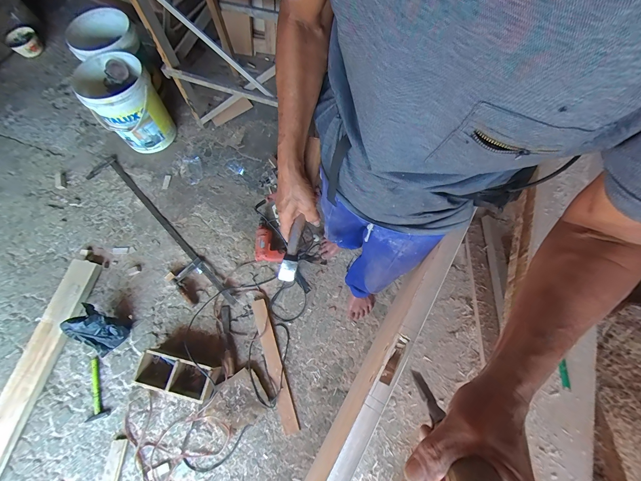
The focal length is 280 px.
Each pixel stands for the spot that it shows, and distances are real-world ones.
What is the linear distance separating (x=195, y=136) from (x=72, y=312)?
39.89 inches

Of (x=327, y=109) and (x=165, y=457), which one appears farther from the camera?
(x=165, y=457)

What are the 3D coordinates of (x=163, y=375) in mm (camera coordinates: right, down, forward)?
(-633, 547, 1124)

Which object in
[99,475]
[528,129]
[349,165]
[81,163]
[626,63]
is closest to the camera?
[626,63]

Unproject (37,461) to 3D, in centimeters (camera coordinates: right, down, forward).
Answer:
(-106.5, 83.1, 104.6)

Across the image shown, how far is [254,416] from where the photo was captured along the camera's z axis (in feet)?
3.494

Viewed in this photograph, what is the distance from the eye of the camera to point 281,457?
1.048m

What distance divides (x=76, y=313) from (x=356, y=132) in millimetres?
1443

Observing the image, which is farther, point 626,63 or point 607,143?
point 607,143

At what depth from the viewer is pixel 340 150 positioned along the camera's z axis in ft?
1.380

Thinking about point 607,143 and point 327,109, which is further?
point 327,109

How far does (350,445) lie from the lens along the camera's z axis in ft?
1.428

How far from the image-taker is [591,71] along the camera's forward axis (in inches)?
6.76

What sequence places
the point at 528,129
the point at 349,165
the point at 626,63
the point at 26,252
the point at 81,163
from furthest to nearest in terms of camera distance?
the point at 81,163
the point at 26,252
the point at 349,165
the point at 528,129
the point at 626,63

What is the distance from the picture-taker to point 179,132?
153.3 centimetres

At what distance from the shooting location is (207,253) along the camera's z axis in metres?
1.307

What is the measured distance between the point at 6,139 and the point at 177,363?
1.678 metres

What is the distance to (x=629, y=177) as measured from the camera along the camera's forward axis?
0.749ft

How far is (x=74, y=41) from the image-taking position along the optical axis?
1.354m

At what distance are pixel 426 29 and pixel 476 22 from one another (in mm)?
32

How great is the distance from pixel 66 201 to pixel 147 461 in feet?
4.120

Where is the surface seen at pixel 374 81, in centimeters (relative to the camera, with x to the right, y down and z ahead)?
(4.9, -14.6, 25.6)

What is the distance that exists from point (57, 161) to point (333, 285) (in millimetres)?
1577
